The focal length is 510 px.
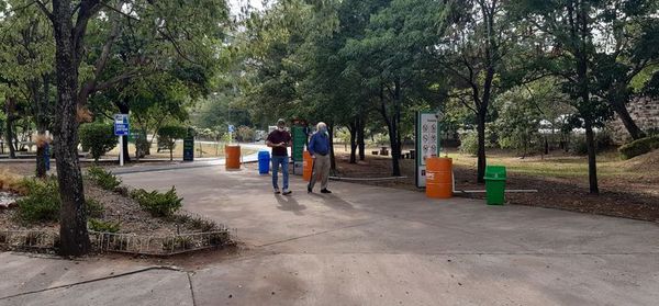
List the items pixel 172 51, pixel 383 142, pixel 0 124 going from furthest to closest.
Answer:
pixel 383 142 → pixel 0 124 → pixel 172 51

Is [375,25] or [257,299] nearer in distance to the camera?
[257,299]

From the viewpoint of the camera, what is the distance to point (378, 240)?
683 centimetres

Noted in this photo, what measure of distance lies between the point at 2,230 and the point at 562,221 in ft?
26.4

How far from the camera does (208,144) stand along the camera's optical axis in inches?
2436

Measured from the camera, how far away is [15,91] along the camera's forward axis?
15539 millimetres

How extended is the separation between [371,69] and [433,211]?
6111 mm

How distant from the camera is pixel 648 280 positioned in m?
5.03

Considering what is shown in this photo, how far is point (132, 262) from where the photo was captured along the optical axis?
5.41 metres

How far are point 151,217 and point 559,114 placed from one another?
97.2 feet

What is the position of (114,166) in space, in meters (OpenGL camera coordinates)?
(-9.87, -0.61, -23.39)

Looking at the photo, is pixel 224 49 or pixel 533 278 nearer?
pixel 533 278

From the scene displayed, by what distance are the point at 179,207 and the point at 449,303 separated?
5557 millimetres

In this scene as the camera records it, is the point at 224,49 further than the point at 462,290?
Yes

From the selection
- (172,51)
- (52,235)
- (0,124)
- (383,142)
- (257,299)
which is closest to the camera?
(257,299)

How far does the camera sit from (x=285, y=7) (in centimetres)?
912

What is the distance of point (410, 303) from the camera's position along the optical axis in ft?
14.3

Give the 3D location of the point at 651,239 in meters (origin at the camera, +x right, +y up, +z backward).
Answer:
(4.32, -1.16, -6.82)

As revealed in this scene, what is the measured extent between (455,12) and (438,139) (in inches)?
129

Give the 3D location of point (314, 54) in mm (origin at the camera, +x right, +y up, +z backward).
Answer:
(-480, 3201, -16484)

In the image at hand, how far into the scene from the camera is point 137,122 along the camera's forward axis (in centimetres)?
3222

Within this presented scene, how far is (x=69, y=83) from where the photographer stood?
213 inches

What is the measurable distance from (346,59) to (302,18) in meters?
6.11
